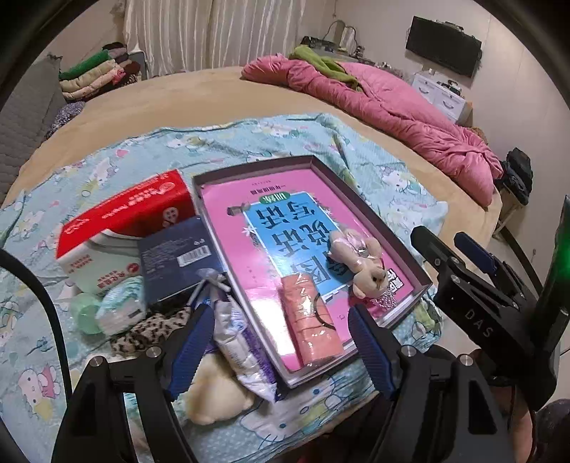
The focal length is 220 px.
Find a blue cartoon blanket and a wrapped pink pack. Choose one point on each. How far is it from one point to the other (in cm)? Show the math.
Blue cartoon blanket: at (249, 139), depth ≈ 45.4 cm
Wrapped pink pack: at (310, 321), depth ≈ 20.2 cm
Difference in the image plane ≈ 33.7 cm
Depth difference = 45.4 - 20.2 = 25.2 cm
Straight-line distance = sqrt(difference in the image plane^2 + depth difference^2) = sqrt(33.7^2 + 25.2^2) = 42.1 cm
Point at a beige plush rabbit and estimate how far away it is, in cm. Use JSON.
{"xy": [359, 259], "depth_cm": 24.6}
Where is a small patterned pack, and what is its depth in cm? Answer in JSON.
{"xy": [120, 306], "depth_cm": 14.6}
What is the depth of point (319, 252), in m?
0.279
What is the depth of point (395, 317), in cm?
21.5
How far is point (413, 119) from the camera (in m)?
0.578
